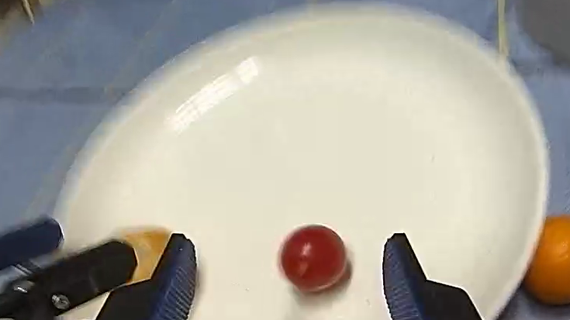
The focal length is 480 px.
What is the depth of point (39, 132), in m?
0.397
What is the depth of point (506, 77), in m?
0.220
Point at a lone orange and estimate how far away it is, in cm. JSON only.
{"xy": [564, 260], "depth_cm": 15.8}
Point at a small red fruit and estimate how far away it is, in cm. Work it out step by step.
Pixel: (313, 256)
Opposite edges: (309, 225), (317, 294)
Apparent size = sqrt((317 - 309)^2 + (294 - 225)^2) = 69 px
Actual size ≈ 2.9 cm
Depth = focal length * actual size / apparent size = 480 * 2.9 / 69 = 20.2 cm
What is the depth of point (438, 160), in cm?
23.6
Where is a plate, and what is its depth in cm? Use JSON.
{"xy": [366, 101], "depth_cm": 28.1}
